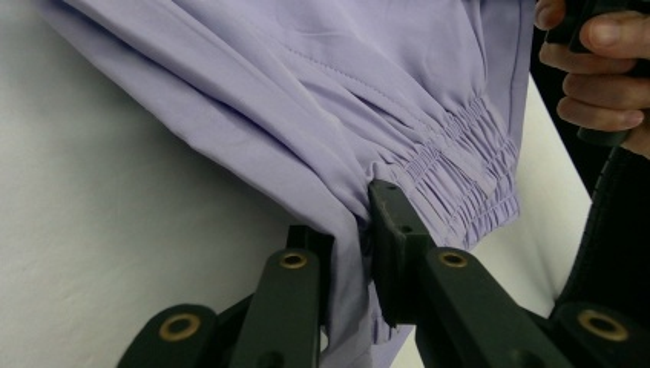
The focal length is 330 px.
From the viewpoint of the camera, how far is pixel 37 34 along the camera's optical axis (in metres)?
0.124

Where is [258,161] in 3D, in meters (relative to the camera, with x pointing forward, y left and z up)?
(0.075, 0.015, 0.005)

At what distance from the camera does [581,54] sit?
202 mm

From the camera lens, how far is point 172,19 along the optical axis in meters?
0.070

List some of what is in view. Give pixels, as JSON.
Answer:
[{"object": "cloth", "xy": [361, 223]}, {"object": "gathered band", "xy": [460, 177]}]

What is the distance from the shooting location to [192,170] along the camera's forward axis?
0.477 feet

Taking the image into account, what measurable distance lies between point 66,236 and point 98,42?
77 millimetres

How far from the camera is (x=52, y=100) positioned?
12.1 centimetres

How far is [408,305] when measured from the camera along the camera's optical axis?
7.0 centimetres

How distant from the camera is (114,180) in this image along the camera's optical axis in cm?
12.6

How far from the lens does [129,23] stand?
0.066 m

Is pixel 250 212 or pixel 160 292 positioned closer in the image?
pixel 160 292

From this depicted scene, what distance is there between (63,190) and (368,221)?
0.352 ft

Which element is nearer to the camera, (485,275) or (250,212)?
(485,275)

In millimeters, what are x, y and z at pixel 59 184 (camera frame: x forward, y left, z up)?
(116, 93, 0)

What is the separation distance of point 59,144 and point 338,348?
11.9cm

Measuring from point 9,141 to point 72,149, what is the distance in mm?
17
